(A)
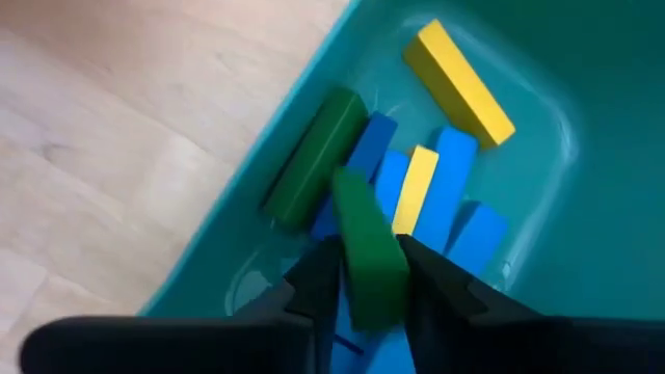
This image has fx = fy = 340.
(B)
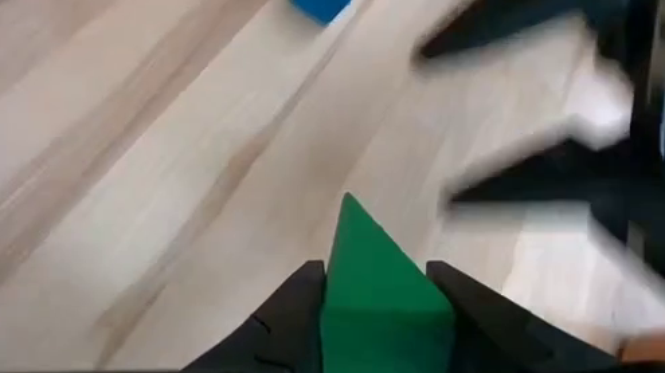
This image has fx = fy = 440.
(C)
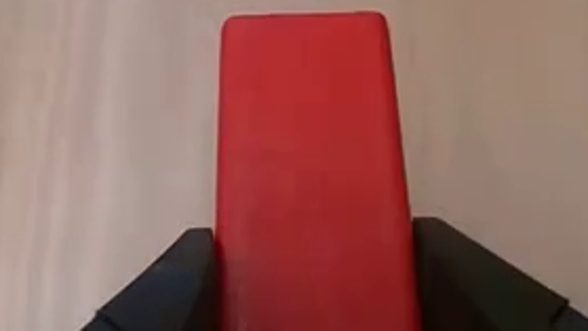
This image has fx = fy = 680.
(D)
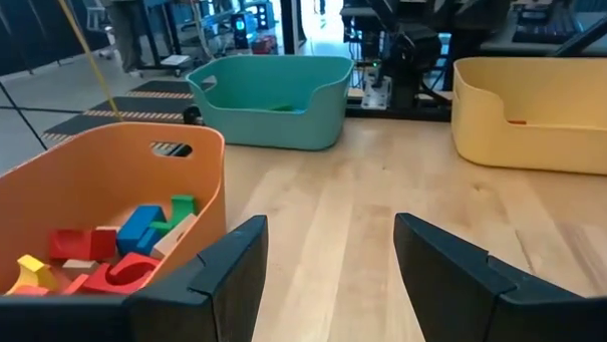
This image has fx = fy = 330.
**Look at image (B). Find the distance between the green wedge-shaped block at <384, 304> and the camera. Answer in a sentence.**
The camera is 7.9 centimetres from the green wedge-shaped block at <384, 304>.

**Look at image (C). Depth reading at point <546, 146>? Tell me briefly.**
16.1 centimetres.

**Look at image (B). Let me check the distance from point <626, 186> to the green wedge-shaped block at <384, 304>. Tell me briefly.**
Straight line: 11.0 centimetres.

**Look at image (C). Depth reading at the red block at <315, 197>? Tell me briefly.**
Estimated at 9.9 centimetres.

